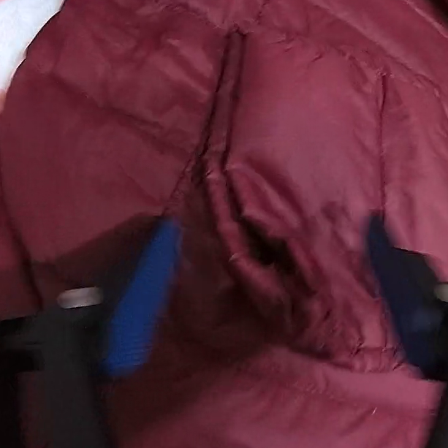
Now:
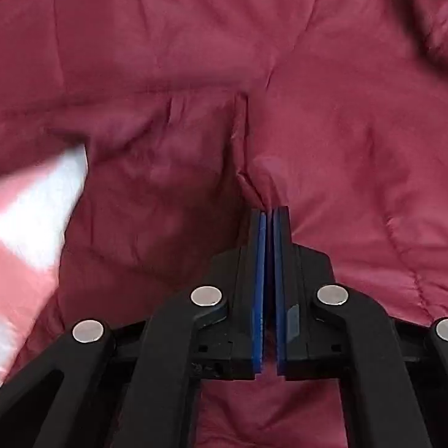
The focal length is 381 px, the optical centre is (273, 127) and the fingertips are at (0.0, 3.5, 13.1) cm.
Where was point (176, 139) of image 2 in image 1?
out of view
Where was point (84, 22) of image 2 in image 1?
out of view
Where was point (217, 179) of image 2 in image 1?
[213, 32]
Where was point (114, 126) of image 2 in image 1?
out of view
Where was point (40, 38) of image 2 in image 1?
out of view
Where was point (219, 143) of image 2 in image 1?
out of view
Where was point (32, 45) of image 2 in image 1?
out of view
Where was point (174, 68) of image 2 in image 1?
out of view
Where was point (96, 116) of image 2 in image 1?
out of view
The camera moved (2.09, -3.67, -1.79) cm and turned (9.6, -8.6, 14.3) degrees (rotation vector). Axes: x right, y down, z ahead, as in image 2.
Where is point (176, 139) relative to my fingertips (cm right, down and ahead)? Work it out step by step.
In image 1: out of view, so can't triangulate
Estimated depth ≈ 19.8 cm
Right of the camera ≈ -5.2 cm
Down from the camera ≈ 0.6 cm
Offset = (right, down, depth) - fingertips = (-5.2, 0.6, 19.8) - (0.0, 3.5, 13.1) = (-5.2, -2.9, 6.7) cm
Between the fingers? no
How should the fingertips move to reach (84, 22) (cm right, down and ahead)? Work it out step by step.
In image 1: out of view, so can't triangulate
Estimated depth ≈ 22.0 cm
Right of the camera ≈ -12.4 cm
Down from the camera ≈ -6.9 cm
Offset = (right, down, depth) - fingertips = (-12.4, -6.9, 22.0) - (0.0, 3.5, 13.1) = (-12.4, -10.4, 8.9) cm
Between the fingers? no
